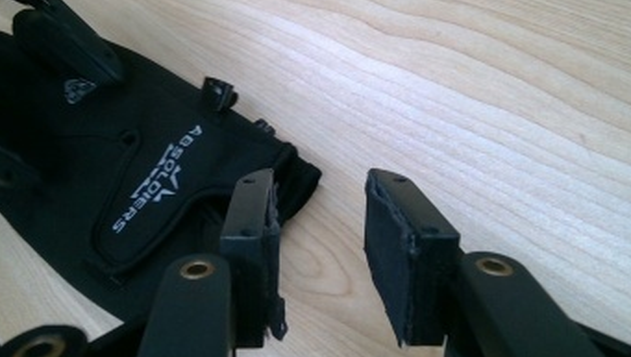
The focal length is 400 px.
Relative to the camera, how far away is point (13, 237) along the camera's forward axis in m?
0.190

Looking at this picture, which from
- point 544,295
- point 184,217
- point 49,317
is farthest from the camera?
point 49,317

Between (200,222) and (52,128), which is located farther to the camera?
(52,128)

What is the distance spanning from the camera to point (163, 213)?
0.140 meters

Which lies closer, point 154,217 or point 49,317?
point 154,217

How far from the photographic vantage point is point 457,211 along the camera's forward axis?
16.2 centimetres

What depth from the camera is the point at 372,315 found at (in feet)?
0.500

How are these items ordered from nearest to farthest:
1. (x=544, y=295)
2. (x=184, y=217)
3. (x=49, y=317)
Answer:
1. (x=544, y=295)
2. (x=184, y=217)
3. (x=49, y=317)

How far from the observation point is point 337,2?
211 mm

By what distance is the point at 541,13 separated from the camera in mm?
190

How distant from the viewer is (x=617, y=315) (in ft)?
0.468

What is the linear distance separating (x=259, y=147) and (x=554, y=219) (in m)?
0.115

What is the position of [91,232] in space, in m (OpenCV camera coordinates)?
(-0.086, 0.021, 0.148)

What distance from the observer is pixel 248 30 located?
213 mm

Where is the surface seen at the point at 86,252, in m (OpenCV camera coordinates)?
(-0.087, 0.028, 0.145)

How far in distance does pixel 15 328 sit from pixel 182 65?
150 millimetres

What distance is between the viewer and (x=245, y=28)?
0.703 feet

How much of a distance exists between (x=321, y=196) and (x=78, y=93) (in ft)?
0.414

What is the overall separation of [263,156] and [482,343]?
0.111 meters

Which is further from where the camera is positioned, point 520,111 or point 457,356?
point 520,111

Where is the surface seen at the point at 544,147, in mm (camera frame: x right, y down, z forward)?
(91, -13, 167)

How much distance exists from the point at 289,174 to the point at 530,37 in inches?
4.91

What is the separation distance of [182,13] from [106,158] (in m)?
0.107
